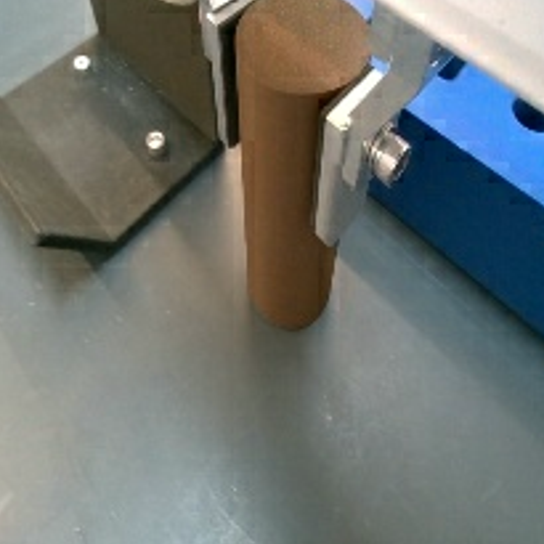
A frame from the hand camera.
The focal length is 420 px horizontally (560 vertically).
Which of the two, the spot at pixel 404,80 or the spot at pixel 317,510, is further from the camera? I think the spot at pixel 317,510.
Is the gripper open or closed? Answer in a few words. Closed around an object
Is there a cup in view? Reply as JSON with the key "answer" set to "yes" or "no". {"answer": "no"}
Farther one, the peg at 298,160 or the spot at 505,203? I think the spot at 505,203.
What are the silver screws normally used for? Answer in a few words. Fastening parts together
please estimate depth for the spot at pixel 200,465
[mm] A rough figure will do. 167 millimetres from the camera.
